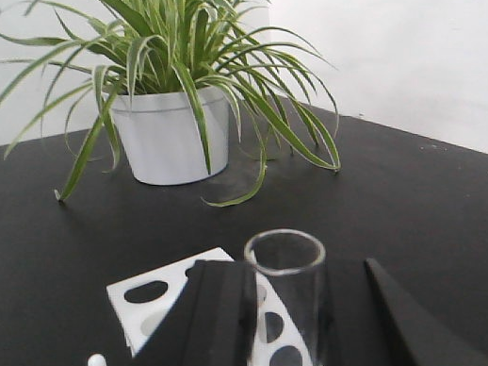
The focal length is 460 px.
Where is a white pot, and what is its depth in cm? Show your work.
Location: (170, 137)
Endpoints: (122, 142), (229, 132)
Size in pixels = sqrt((229 - 122)^2 + (142 - 132)^2) = 107 px
True size ≈ 14.7 cm
Distance from the camera = focal length * true size / size in pixels = 460 * 14.7 / 107 = 63.2 cm
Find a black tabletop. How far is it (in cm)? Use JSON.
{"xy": [432, 212], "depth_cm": 51.4}
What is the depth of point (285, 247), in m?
0.110
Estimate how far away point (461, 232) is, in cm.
47.2
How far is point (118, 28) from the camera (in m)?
0.535
